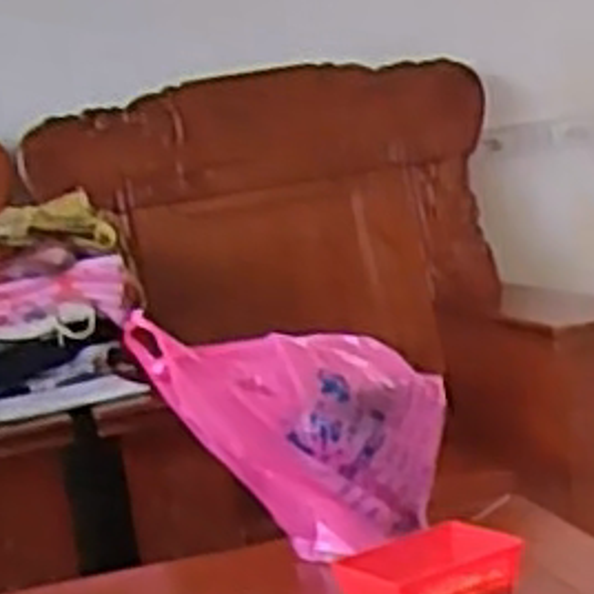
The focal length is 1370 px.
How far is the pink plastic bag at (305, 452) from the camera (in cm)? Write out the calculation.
Edges: (148, 380), (443, 380)
True span ≈ 31.2 cm
Span in the image = 443 − 148 = 295 px
Depth = focal length × true span / span in the image = 1370 × 31.2 / 295 = 144.9 cm
